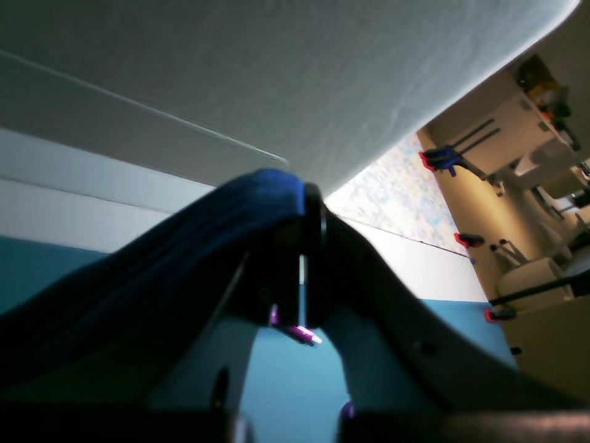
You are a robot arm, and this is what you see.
### What's the distance to the surface at (x=261, y=103) from the camera position? Answer in mm.
Approximately 387 mm.

### What's the distance to the surface at (x=326, y=37) from the camera position? Answer in mm.
Approximately 326 mm.

### What's the distance to the surface at (x=99, y=154) from the camera position? Answer in mm.
Approximately 426 mm.

### What's the distance to the surface at (x=179, y=24) from the camera position? Answer in mm.
Approximately 309 mm.

